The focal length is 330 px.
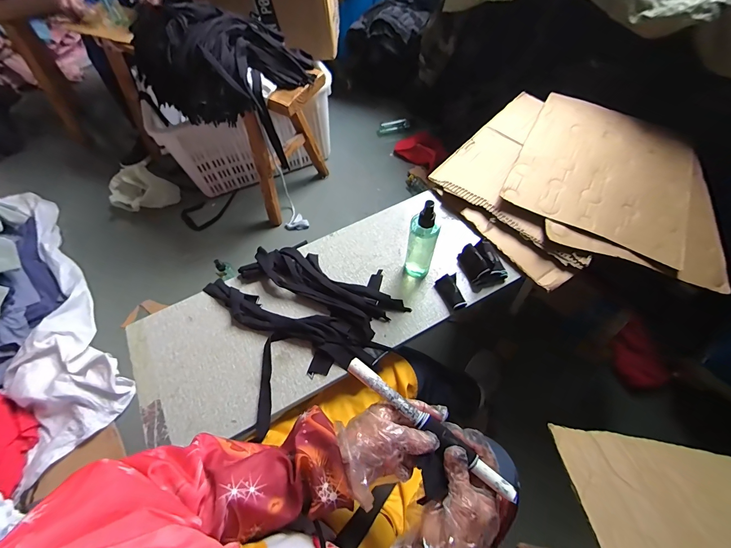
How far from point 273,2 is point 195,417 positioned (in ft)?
4.240

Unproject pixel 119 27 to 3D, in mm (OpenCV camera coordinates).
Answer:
(-888, -888, 1187)

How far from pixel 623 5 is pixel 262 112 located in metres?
0.948

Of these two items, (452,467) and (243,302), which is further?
(243,302)

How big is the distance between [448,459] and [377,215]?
50.0cm

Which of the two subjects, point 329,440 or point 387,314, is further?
point 387,314

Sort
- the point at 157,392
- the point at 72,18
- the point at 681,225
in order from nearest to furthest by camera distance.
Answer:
the point at 157,392
the point at 681,225
the point at 72,18

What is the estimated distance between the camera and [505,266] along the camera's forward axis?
2.172ft

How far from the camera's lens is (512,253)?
2.196 feet

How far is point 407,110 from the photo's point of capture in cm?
153.7

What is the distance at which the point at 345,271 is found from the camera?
0.668 metres

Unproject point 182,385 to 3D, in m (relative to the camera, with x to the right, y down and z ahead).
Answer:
(-0.316, 0.193, 0.570)

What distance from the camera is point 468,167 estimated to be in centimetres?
76.5

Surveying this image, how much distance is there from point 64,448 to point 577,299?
1600 mm

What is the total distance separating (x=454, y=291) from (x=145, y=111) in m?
1.290

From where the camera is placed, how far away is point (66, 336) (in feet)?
3.537

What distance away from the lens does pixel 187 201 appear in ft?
4.752

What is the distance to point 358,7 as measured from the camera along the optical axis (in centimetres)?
147.3

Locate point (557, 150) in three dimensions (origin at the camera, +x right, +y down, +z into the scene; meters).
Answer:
(0.453, -0.290, 0.775)

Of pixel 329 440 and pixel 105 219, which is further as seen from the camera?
pixel 105 219

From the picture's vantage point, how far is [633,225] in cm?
65.1

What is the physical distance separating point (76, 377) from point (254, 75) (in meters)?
1.051

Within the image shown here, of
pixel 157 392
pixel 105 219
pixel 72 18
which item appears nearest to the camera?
pixel 157 392
